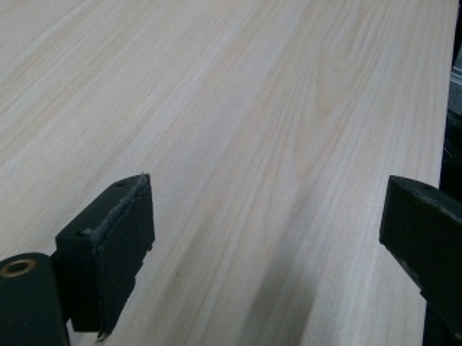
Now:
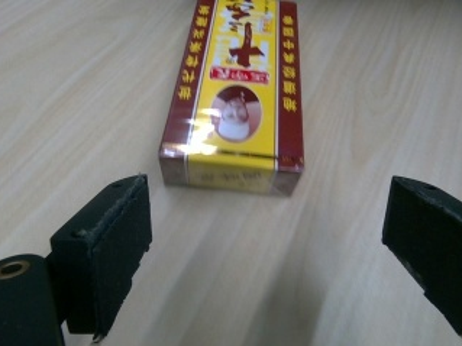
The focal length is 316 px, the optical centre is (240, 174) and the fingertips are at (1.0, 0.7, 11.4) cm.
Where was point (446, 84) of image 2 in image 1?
[403, 47]
